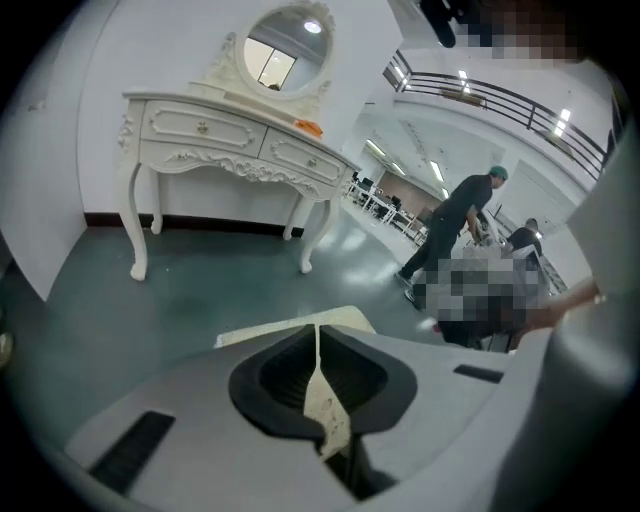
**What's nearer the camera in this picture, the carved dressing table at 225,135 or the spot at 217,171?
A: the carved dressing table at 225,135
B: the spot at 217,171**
A

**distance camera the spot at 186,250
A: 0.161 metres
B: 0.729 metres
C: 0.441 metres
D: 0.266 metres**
B

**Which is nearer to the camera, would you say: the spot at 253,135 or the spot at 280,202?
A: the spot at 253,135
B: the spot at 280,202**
A

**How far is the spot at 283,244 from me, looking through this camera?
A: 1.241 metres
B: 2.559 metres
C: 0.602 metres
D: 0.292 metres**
A

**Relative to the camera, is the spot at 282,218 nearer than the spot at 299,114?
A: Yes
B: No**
B

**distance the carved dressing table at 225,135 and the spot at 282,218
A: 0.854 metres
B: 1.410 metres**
A

